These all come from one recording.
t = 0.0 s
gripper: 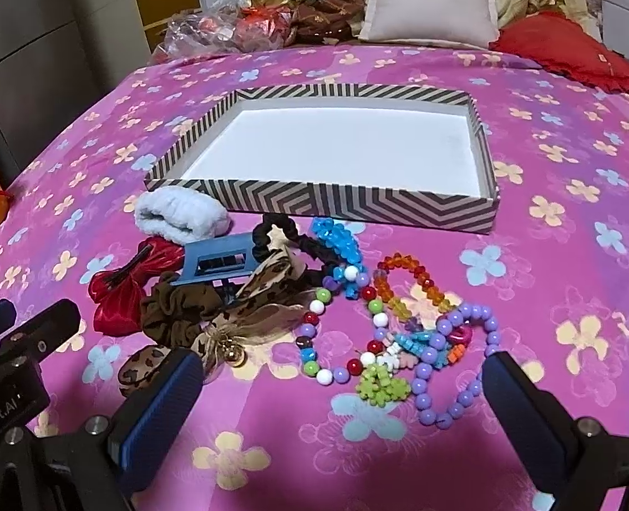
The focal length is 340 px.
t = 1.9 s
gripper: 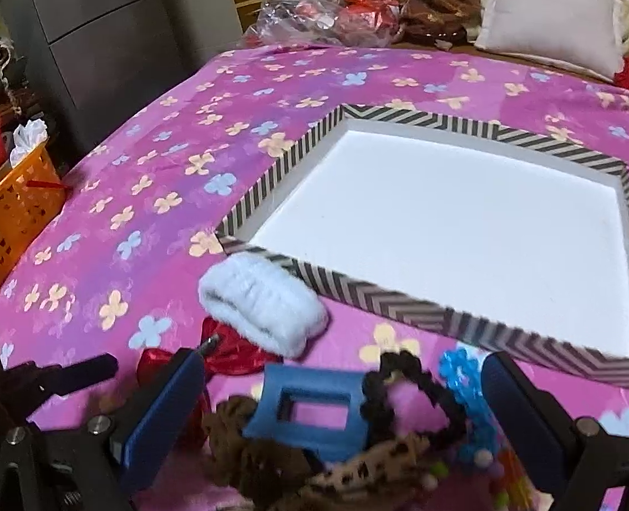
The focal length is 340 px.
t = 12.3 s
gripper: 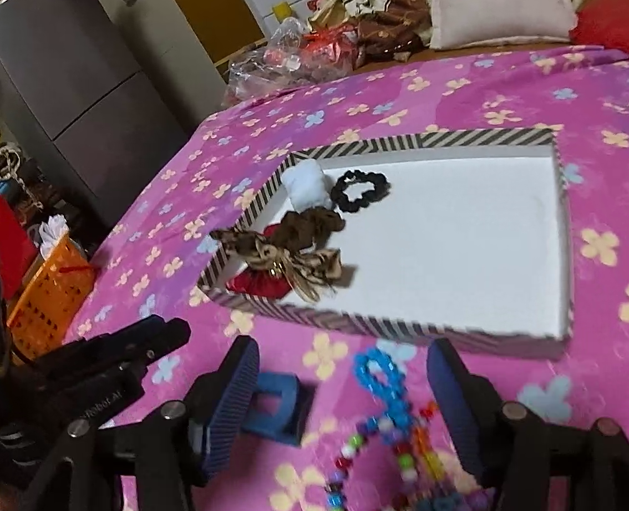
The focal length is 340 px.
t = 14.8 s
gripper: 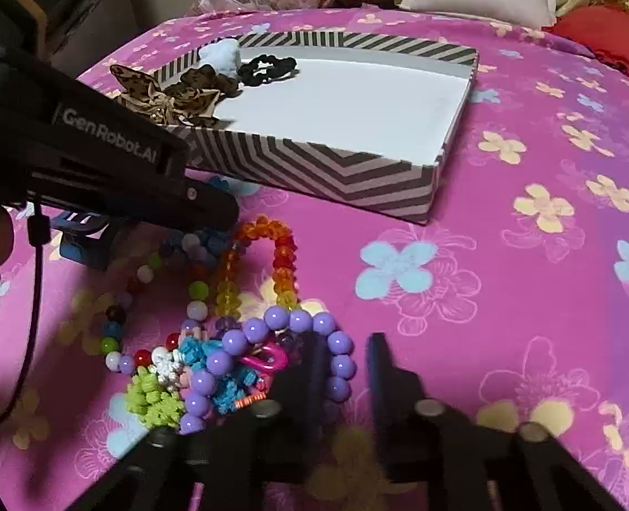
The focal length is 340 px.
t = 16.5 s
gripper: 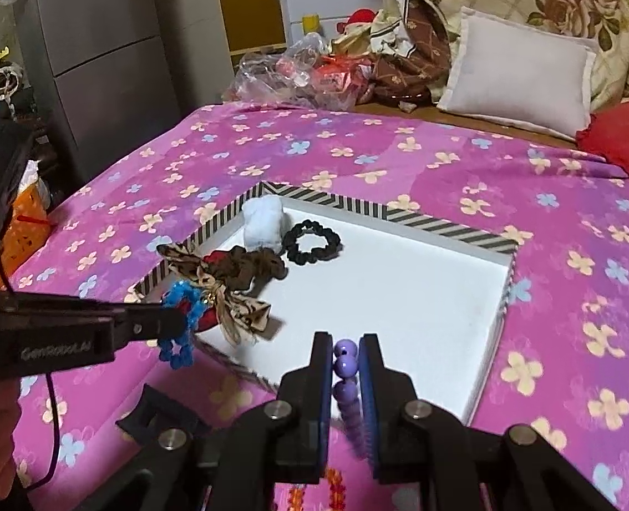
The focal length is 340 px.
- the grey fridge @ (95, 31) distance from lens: 0.908 m
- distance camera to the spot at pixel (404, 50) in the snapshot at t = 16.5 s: 0.805 m
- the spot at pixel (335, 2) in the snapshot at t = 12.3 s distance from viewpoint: 0.844 m
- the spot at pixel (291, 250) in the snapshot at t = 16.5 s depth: 0.367 m
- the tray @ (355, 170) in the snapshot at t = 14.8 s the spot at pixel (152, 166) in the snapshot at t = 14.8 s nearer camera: the spot at pixel (152, 166) in the snapshot at t = 14.8 s
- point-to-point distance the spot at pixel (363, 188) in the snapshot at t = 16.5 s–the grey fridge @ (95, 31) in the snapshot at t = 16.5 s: 1.314 m
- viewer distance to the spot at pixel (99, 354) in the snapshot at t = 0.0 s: 0.224 m
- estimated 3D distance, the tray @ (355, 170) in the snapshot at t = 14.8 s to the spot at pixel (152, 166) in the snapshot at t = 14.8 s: 0.099 m
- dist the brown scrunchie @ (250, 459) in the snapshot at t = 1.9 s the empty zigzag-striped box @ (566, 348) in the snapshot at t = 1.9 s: 0.177 m
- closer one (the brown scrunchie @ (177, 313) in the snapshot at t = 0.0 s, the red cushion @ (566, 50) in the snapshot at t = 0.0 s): the brown scrunchie
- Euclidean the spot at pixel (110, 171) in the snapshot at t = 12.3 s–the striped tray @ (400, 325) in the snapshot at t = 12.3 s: 1.391 m
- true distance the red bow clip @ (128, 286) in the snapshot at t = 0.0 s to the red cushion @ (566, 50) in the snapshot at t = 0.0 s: 0.917 m
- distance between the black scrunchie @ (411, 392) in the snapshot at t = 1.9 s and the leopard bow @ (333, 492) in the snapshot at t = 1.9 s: 0.078 m
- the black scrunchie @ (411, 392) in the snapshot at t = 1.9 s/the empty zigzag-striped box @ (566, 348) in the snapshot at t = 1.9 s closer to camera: the empty zigzag-striped box
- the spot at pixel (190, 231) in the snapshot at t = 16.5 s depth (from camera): 0.447 m
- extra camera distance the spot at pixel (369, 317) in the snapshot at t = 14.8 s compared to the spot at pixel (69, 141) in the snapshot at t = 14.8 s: 0.075 m
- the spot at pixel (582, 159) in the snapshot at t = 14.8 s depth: 0.191 m
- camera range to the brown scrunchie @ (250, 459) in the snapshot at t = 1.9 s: 0.149 m
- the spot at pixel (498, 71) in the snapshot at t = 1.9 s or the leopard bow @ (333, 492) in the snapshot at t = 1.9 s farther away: the spot at pixel (498, 71) in the snapshot at t = 1.9 s
